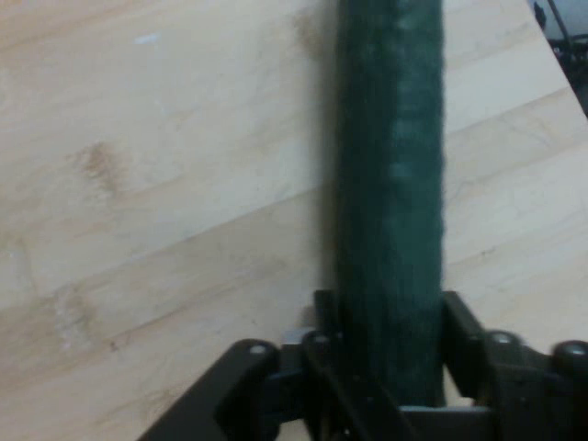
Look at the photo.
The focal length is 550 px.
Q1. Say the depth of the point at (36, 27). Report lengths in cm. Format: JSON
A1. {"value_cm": 22.4}

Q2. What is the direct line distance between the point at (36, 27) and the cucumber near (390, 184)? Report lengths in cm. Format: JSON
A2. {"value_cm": 15.6}

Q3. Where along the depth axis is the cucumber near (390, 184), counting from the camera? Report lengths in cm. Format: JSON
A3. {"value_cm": 18.1}

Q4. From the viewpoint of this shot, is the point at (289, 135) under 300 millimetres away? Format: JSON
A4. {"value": true}

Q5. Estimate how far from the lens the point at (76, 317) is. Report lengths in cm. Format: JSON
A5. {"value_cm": 20.7}

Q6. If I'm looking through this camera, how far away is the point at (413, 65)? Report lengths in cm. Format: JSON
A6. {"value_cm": 18.9}

